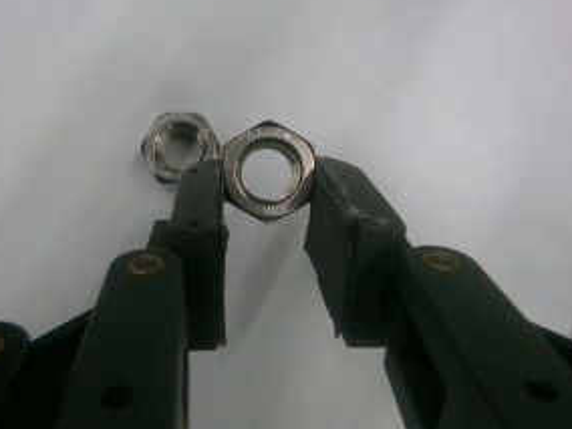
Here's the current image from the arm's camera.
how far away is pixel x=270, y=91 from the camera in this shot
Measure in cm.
13.8 cm
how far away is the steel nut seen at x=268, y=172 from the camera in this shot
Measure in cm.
13.2 cm
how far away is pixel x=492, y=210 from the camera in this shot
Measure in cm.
14.3 cm
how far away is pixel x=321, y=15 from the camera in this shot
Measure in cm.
14.2 cm
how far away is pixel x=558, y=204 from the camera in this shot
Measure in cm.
14.6 cm
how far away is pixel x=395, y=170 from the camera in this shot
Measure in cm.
14.0 cm
